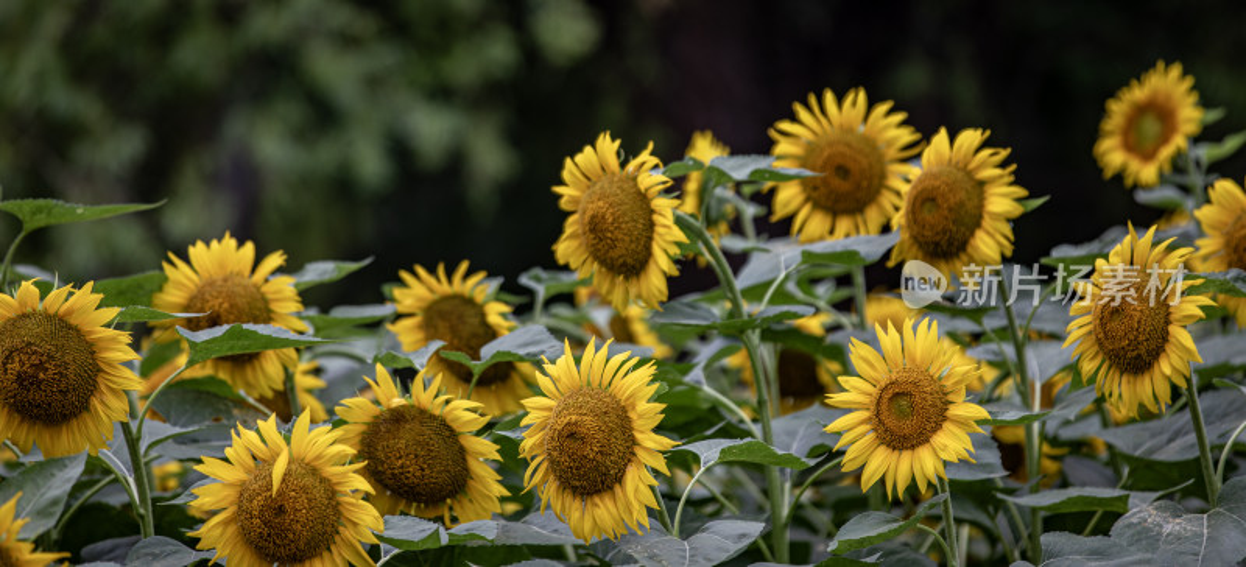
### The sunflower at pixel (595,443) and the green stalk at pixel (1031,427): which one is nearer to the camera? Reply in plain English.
Looks like the sunflower.

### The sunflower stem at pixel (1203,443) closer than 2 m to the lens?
Yes

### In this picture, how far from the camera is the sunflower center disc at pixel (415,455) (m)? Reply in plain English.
1.54 m.

